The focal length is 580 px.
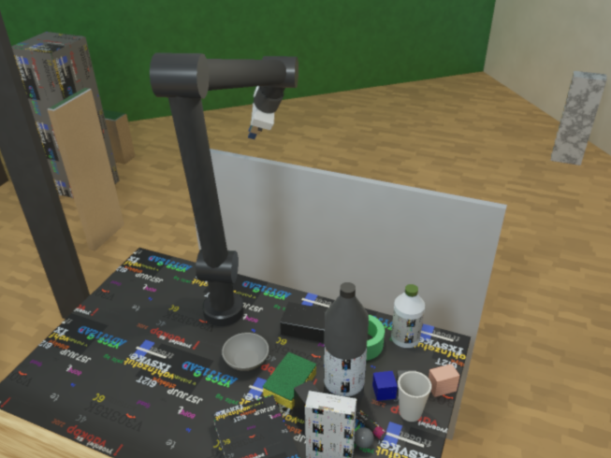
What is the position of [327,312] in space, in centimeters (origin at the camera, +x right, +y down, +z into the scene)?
(4.2, 16.7, 115.1)

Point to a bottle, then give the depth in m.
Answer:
(345, 345), 1.139 m

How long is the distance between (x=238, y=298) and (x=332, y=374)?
0.385 metres

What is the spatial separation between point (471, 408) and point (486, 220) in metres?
1.005

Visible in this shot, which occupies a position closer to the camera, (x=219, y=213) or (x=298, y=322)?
(x=219, y=213)

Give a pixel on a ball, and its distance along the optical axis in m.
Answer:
[363, 437], 1.155 m

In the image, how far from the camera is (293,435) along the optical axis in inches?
47.32

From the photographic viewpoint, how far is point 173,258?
1681 millimetres

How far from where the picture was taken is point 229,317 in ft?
4.724

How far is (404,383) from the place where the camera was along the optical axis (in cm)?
122.6

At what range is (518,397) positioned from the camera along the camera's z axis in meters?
2.310

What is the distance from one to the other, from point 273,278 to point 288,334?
0.627m

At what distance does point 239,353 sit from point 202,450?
260 mm

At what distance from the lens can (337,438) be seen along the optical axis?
1.090 metres

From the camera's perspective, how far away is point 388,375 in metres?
1.274

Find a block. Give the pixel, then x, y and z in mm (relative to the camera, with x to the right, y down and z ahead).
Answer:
[385, 385], at (171, 339, 1251)

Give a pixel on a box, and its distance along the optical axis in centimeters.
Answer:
(329,429), 107.7 centimeters

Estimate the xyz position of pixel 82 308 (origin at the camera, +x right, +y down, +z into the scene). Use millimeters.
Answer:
(-591, 213, 1513)

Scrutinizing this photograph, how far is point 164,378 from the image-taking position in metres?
1.325
